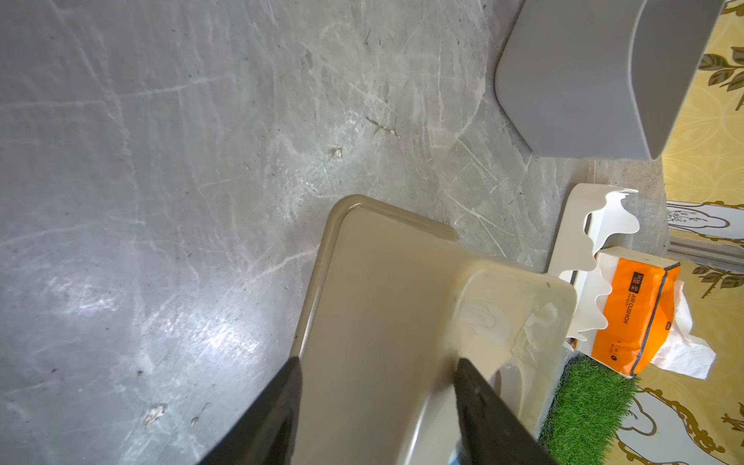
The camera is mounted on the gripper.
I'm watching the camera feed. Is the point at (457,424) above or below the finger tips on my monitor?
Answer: Below.
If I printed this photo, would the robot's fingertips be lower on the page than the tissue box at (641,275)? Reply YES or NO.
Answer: YES.
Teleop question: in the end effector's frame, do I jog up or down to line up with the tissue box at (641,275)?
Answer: down
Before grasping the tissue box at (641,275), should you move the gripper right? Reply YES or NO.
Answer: YES.
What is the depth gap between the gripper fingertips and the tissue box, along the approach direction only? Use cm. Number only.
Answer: 22.1
